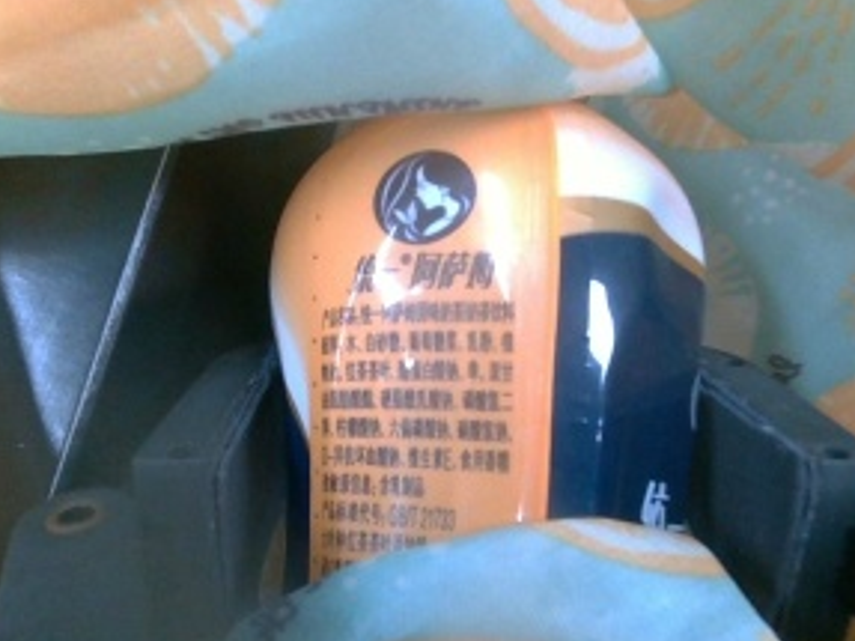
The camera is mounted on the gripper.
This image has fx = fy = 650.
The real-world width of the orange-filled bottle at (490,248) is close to 5.2cm.
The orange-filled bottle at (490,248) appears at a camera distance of 7.0cm.
